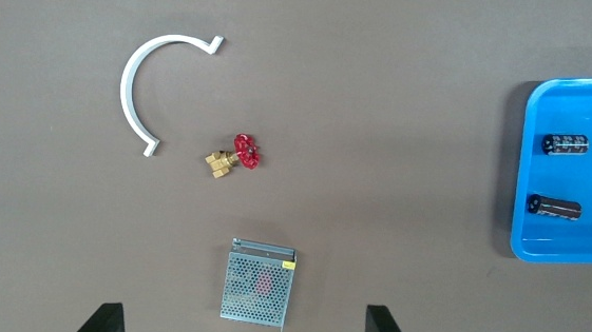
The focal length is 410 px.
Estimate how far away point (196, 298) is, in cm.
66.1
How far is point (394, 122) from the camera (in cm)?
59.0
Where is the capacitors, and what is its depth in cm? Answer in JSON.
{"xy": [554, 208], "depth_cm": 58.0}
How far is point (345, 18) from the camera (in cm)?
56.3
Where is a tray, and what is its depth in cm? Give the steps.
Position in the image: (562, 242)
Opposite edges: (557, 79), (557, 262)
Apparent span = 262 - 79 = 183 px
Real span ~ 26.6 cm
Distance from the camera = focal length * real span / apparent span = 410 * 26.6 / 183 = 59.6 cm
